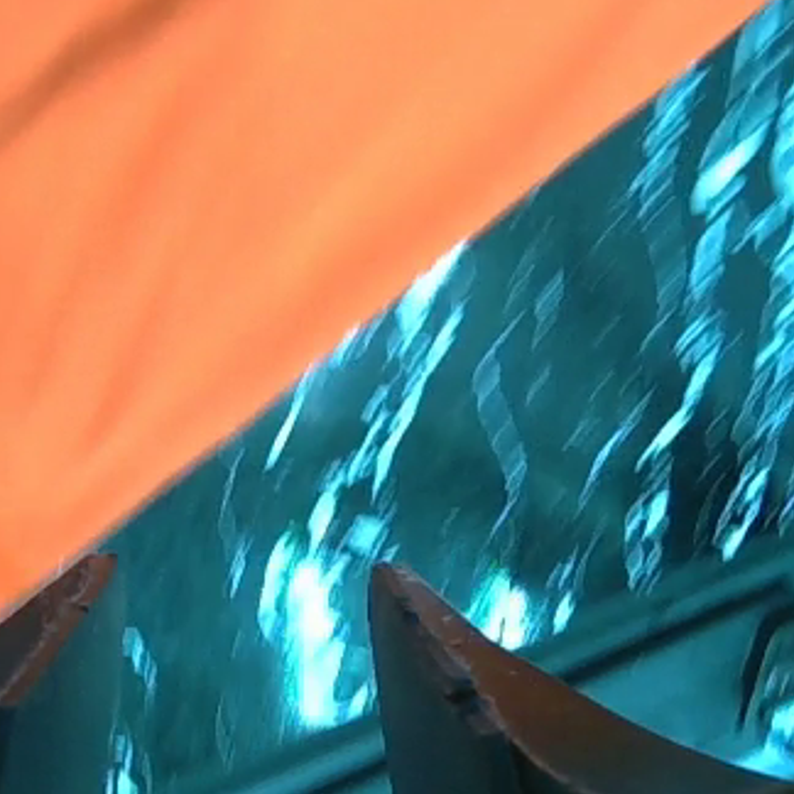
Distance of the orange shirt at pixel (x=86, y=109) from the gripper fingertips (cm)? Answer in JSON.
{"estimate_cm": 12}
